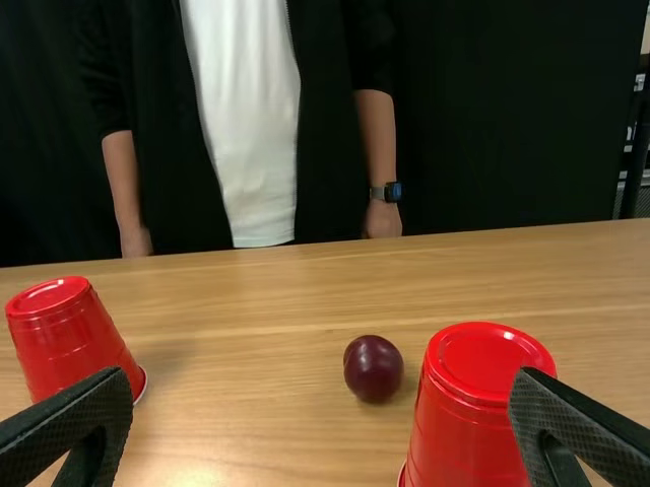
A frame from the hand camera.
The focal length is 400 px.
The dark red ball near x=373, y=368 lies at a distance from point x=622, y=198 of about 35 inches.
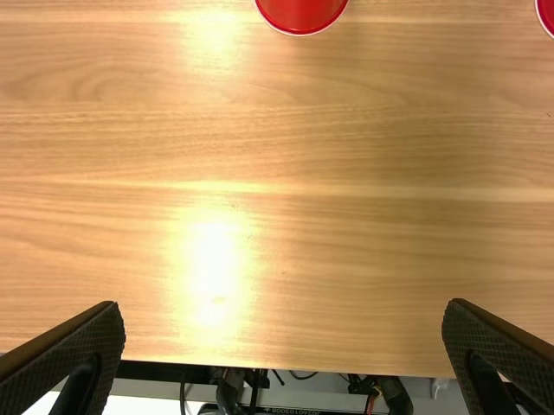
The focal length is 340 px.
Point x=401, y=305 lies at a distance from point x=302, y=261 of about 4 inches.
